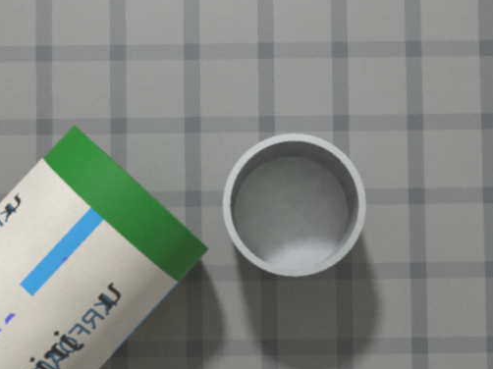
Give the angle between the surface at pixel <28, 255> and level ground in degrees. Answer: About 12°.
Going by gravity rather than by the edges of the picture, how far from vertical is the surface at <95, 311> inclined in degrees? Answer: About 50°.
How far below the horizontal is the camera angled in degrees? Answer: About 85°.
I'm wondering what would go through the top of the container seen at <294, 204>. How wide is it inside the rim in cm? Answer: About 4.2 cm.
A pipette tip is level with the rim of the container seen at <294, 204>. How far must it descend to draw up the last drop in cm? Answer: About 4.0 cm.
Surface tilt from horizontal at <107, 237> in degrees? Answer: About 12°.
